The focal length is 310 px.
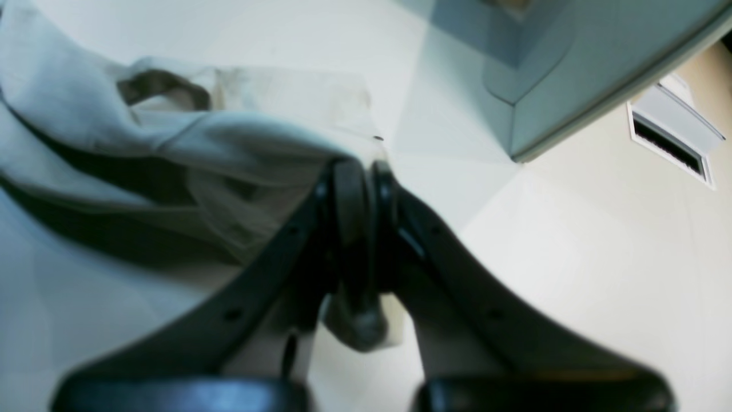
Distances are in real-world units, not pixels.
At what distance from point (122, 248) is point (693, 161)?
2.949ft

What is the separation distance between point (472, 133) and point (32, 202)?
0.447 metres

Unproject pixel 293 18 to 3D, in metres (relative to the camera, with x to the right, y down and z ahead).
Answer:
(-0.092, -0.235, 0.390)

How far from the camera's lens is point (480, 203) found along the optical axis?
0.379 meters

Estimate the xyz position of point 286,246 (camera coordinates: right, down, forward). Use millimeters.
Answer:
(-20, 10, 79)

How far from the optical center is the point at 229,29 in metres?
0.353

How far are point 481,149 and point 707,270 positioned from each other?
42.4 centimetres

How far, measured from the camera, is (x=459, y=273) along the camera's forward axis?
70mm

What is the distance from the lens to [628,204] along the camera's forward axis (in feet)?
1.562

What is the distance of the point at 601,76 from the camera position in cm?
31.1

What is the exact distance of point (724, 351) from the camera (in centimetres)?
42.5

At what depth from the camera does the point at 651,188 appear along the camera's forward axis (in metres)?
0.512

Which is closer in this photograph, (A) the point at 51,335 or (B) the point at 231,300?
(B) the point at 231,300

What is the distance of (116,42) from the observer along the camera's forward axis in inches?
11.97

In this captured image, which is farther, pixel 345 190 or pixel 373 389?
pixel 373 389

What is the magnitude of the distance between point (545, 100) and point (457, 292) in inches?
16.42

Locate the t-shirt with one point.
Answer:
(189,143)

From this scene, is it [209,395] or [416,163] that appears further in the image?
[416,163]
